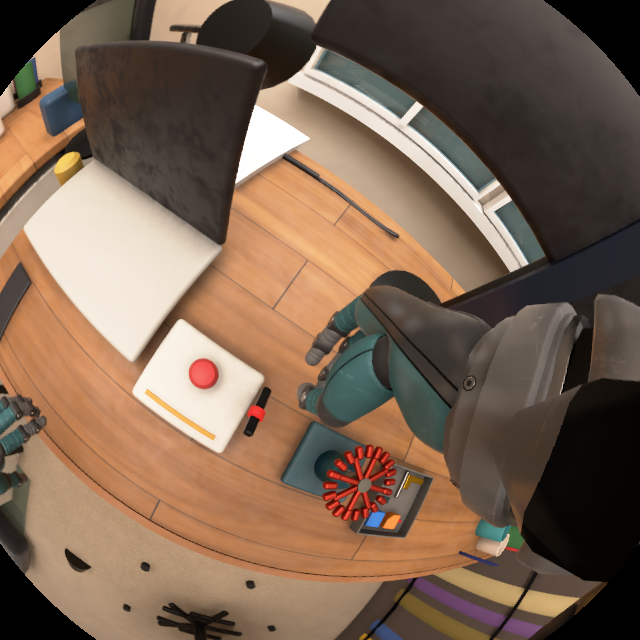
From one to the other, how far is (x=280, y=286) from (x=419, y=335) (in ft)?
1.113

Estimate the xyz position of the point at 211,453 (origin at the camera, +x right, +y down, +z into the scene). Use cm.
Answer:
(-15.5, 19.1, 27.4)

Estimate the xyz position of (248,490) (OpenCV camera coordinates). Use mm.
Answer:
(-107, 255, 276)

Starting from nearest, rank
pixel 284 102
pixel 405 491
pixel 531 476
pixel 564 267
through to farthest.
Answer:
pixel 531 476 < pixel 564 267 < pixel 405 491 < pixel 284 102

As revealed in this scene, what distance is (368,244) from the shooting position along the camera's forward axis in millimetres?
506

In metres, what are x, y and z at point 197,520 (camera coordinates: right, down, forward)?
(-0.184, 0.301, 0.227)

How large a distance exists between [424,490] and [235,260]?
582mm

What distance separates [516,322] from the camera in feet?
0.137

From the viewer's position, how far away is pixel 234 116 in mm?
135

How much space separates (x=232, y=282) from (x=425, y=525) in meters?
0.677

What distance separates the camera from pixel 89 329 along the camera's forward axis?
23.6cm

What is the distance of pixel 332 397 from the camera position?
10.3 centimetres

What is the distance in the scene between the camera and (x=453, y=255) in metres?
1.132

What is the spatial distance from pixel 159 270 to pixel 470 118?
41.9cm

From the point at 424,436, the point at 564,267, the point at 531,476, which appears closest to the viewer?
the point at 531,476

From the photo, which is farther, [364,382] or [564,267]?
[564,267]

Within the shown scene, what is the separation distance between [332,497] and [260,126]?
2.496 ft

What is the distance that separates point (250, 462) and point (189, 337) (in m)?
0.200

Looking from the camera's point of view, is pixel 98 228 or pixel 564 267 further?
pixel 98 228

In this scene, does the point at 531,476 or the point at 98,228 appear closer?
the point at 531,476

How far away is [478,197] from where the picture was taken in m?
0.739

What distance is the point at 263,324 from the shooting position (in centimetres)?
36.0

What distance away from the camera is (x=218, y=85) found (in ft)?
0.360
